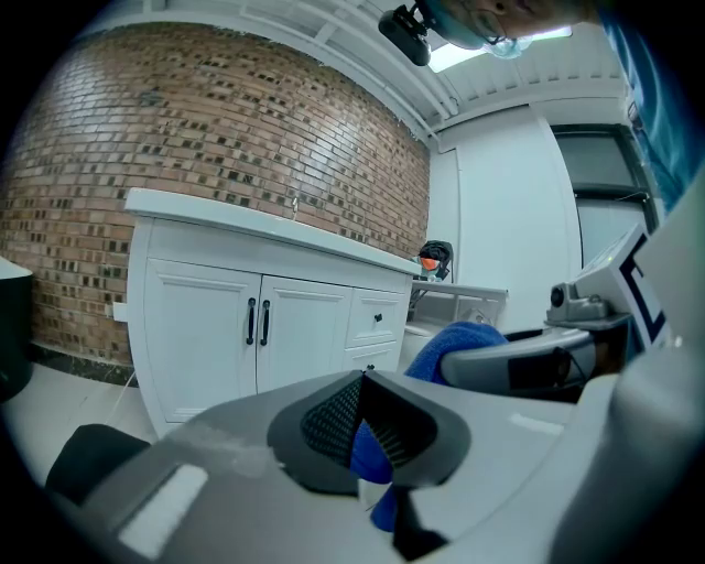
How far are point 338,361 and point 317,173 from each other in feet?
3.38

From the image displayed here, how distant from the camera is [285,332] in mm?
441

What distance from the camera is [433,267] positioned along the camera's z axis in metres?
1.16

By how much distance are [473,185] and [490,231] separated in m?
0.51

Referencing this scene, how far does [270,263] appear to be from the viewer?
1.313 ft

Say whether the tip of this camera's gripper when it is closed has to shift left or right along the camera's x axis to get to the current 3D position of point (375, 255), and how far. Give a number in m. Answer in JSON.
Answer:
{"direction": "right", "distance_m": 0.054}

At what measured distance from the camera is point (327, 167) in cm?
92.2

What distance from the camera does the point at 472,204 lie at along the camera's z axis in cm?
127.0

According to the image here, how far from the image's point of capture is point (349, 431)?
0.08 meters

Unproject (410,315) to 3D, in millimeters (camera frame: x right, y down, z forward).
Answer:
(528, 293, 1589)

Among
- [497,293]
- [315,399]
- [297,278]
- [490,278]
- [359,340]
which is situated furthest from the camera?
[490,278]

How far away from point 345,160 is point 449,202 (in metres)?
1.11

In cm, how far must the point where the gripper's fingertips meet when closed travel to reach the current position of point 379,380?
2.2

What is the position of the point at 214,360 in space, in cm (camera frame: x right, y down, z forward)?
(-36.4, 19.1, 32.6)

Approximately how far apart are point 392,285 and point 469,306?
974 millimetres

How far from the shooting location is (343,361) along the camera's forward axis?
567mm

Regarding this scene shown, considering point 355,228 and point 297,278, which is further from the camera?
point 355,228

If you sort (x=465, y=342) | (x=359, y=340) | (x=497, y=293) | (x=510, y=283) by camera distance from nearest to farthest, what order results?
(x=465, y=342) → (x=359, y=340) → (x=497, y=293) → (x=510, y=283)

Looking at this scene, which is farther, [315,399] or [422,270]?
[422,270]

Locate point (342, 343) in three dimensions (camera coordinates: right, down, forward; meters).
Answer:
(-0.052, 0.199, 0.559)

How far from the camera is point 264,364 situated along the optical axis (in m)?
0.41

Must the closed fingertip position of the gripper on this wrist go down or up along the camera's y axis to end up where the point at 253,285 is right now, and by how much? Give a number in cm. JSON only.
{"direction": "up", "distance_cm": 5.4}

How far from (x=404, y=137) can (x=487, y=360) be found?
202.8 cm

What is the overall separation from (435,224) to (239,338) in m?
1.80

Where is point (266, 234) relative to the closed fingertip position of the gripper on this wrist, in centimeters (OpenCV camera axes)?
(-22.5, -17.8, 24.8)

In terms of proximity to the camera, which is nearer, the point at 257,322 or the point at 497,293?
the point at 257,322

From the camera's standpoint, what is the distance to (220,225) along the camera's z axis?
0.30 meters
